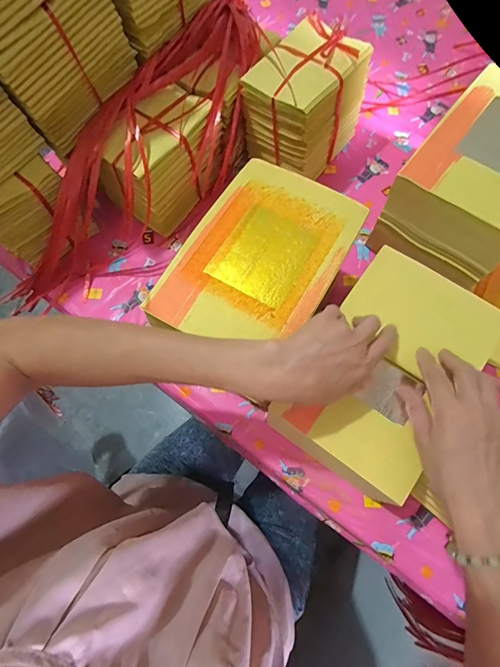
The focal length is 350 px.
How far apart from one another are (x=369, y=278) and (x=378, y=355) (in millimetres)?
112

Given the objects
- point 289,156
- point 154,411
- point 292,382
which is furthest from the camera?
point 154,411

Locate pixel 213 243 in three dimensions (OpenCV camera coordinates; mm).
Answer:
(-40, -99, 383)

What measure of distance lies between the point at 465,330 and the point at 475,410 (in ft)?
0.358

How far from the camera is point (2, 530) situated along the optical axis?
23.5 cm

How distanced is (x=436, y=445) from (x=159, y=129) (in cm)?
50.3

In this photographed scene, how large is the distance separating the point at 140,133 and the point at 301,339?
37.2cm

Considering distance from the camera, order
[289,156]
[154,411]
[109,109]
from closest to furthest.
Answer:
1. [109,109]
2. [289,156]
3. [154,411]

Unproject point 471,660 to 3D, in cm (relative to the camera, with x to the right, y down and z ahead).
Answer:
(17.3, 25.6, 25.9)

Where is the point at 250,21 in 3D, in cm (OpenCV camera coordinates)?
(0.1, -44.6, 51.1)

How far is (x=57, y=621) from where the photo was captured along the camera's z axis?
19.2 cm

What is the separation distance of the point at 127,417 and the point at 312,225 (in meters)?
1.093

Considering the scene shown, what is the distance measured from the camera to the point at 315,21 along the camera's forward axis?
20.18 inches

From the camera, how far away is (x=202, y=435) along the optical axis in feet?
2.108

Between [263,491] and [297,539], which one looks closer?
[297,539]

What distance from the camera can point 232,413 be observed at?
0.477 meters

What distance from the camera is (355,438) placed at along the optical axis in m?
0.359

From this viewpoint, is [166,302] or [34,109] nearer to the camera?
[166,302]

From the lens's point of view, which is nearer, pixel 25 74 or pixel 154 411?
pixel 25 74

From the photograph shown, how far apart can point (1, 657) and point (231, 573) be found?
0.650 ft

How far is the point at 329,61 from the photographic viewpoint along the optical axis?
0.485 m

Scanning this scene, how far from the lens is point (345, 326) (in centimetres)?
30.9

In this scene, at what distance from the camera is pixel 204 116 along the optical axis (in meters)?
0.490
